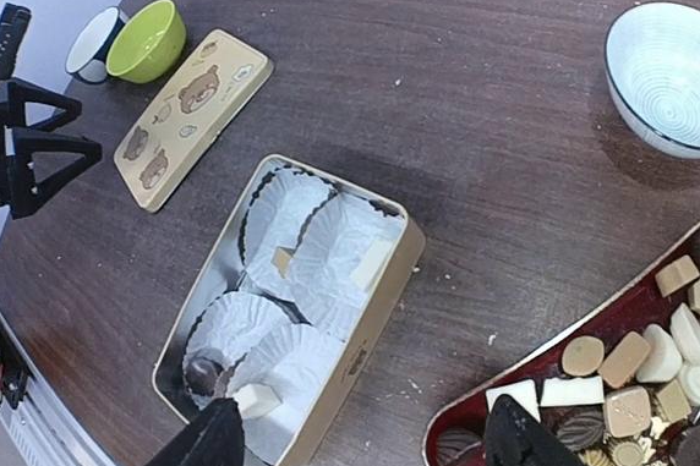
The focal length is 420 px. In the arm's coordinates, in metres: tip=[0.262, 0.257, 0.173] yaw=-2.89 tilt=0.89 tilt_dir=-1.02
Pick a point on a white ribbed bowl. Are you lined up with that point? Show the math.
White ribbed bowl: pixel (673, 60)
Going straight down, the gripper lands at: (454, 388)
Offset right in the image ≈ 0.187 m
Offset up in the image ≈ 0.184 m
Image right, in the arm's axes = (cos(yaw), sin(yaw)) = (cos(-2.89), sin(-2.89)) = (-0.969, -0.249)
Image up, in the arm's axes = (-sin(yaw), cos(yaw)) = (0.249, -0.969)
Move = offset right · image right + offset up · image up = 0.187 · (-0.969, -0.249) + 0.184 · (0.249, -0.969) = (-0.135, -0.225) m
Goal = tip + move = (0.262, 0.257) + (-0.135, -0.225) = (0.127, 0.032) m
Distance to move = √((-0.135)² + (-0.225)²) = 0.262 m
Lined up (within 0.02 m)? 0.262 ≥ 0.02, so no
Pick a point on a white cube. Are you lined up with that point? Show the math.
White cube: pixel (257, 400)
Going straight down, the gripper lands at: (454, 388)
Offset right in the image ≈ -0.124 m
Offset up in the image ≈ -0.007 m
Image right, in the arm's axes = (cos(yaw), sin(yaw)) = (cos(-2.89), sin(-2.89)) = (-0.969, -0.249)
Image up, in the arm's axes = (-sin(yaw), cos(yaw)) = (0.249, -0.969)
Move = offset right · image right + offset up · image up = -0.124 · (-0.969, -0.249) + (-0.007) · (0.249, -0.969) = (0.118, 0.038) m
Goal = tip + move = (0.262, 0.257) + (0.118, 0.038) = (0.380, 0.295) m
Distance to move = √(0.118² + 0.038²) = 0.124 m
Lined up (within 0.02 m)? 0.124 ≥ 0.02, so no
